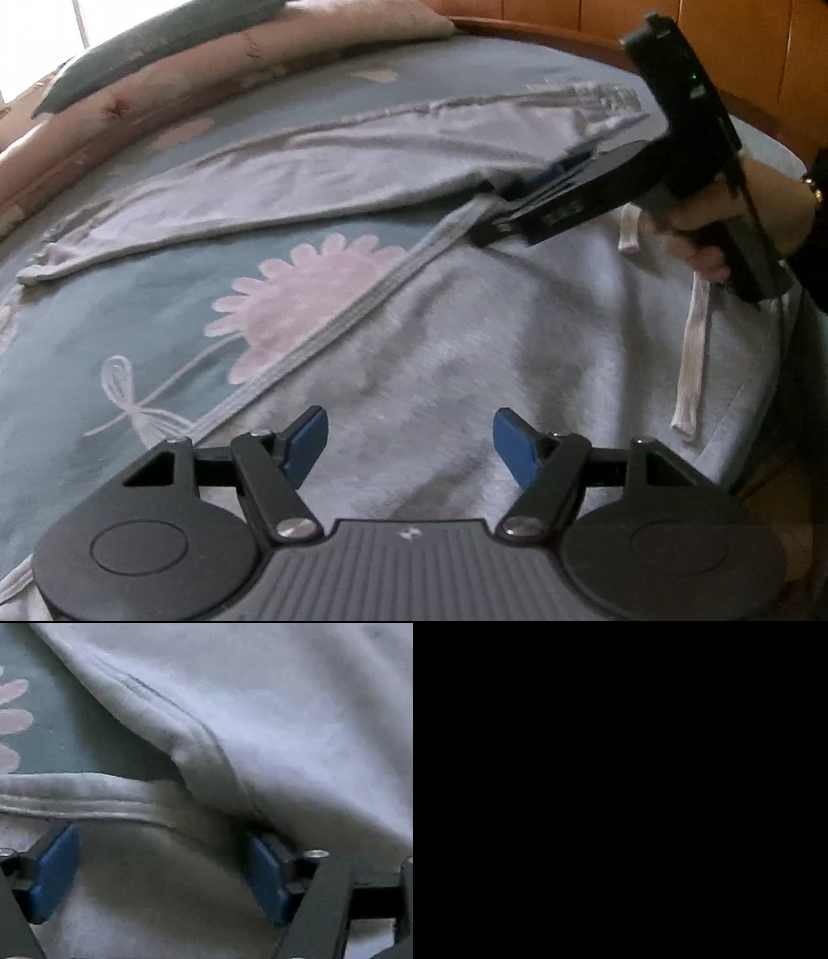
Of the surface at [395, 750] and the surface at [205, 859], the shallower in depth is the surface at [205, 859].
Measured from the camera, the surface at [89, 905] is 14.0 centimetres away.
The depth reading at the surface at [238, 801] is 13.2 centimetres.
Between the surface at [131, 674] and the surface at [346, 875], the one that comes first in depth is the surface at [346, 875].
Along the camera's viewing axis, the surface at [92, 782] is 16.2 centimetres out.
